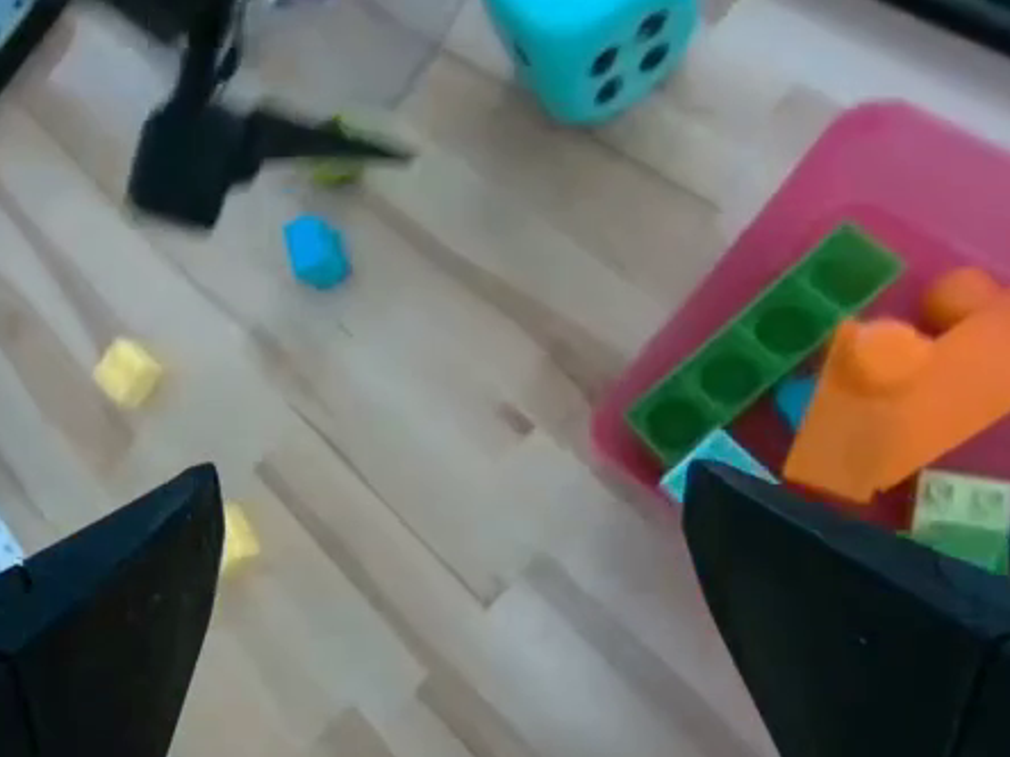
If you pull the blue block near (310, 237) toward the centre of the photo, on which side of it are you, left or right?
Right.

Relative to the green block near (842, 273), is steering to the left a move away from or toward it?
Away from.

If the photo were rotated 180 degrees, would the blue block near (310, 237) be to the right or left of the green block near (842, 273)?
Right.

